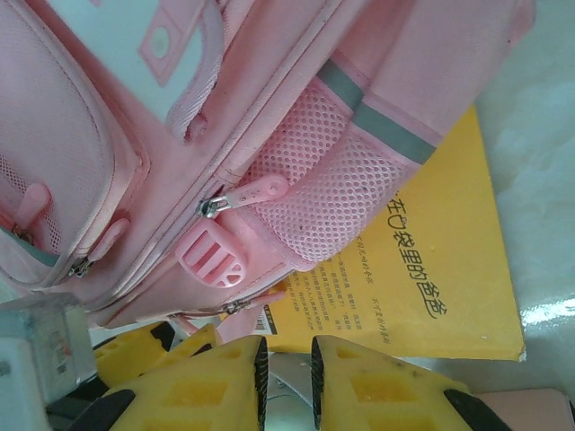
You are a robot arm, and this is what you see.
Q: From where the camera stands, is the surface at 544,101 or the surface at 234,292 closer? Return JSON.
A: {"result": "surface at 544,101"}
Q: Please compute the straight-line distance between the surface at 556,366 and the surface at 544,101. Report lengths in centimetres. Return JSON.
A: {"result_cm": 14.0}
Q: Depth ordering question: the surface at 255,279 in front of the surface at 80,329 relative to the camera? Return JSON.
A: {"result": false}
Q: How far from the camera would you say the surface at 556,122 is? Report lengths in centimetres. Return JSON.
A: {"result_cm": 16.3}
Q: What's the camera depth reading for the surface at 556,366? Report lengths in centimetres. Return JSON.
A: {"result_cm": 19.0}
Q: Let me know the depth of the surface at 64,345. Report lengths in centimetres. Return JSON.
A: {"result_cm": 15.6}
